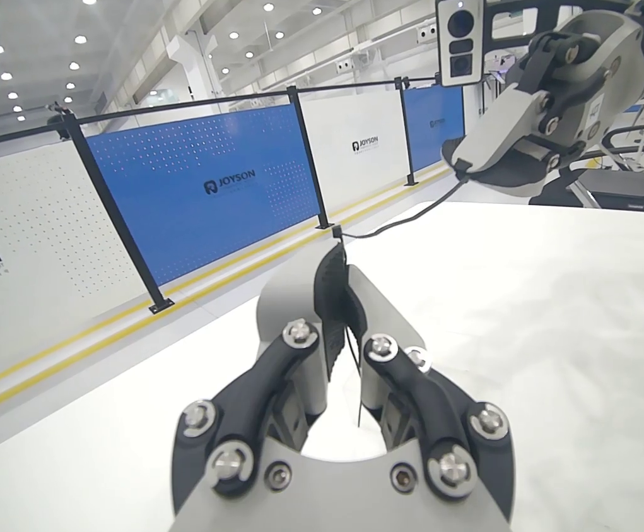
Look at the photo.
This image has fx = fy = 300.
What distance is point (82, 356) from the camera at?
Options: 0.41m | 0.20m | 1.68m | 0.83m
1.68m
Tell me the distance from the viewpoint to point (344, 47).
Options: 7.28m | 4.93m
4.93m
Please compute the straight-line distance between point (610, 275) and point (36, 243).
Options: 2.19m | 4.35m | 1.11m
2.19m
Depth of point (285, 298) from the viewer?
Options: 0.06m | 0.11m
0.11m
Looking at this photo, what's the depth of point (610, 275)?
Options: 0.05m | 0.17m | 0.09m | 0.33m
0.33m
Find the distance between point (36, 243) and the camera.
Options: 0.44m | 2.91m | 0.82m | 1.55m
1.55m
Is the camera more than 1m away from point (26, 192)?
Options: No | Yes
Yes
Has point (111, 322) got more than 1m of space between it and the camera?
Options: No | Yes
Yes
